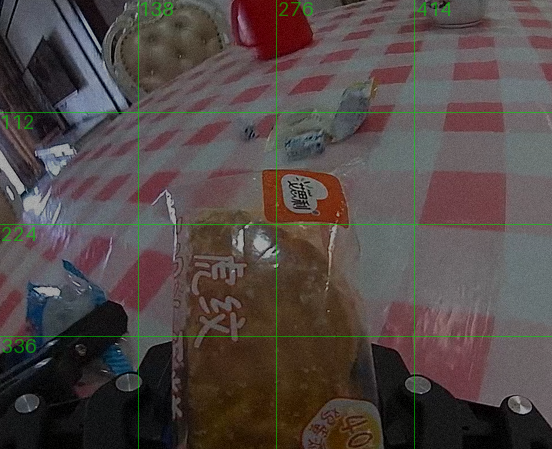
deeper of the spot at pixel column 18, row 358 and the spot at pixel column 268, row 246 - the spot at pixel column 18, row 358
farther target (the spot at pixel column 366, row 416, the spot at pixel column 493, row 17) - the spot at pixel column 493, row 17
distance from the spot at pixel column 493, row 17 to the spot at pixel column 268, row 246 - 64.0 centimetres
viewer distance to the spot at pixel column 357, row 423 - 6.7 centimetres
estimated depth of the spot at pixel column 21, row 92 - 384.8 centimetres
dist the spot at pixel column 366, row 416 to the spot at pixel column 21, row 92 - 565.4 centimetres
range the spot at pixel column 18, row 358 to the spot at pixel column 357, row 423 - 18.8 centimetres
